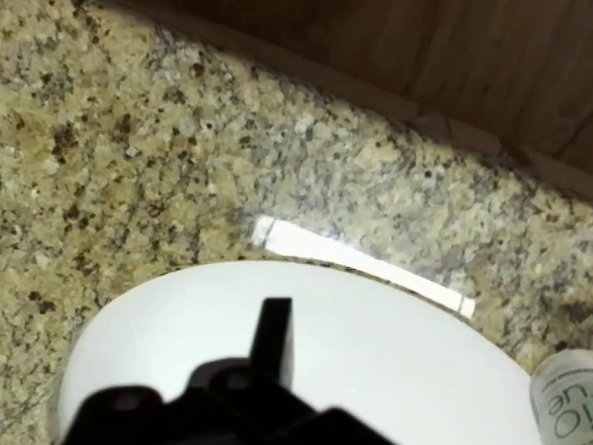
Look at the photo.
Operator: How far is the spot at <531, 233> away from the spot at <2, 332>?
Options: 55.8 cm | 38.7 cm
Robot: 38.7 cm
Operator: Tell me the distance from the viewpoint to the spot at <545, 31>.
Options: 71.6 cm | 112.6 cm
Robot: 112.6 cm
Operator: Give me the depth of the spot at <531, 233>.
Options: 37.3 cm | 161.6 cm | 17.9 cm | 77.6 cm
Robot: 37.3 cm
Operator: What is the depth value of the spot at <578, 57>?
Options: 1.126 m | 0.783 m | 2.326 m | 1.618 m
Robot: 1.126 m
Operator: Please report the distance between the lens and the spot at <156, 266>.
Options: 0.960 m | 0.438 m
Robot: 0.438 m
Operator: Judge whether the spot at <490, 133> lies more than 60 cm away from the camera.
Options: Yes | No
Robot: Yes
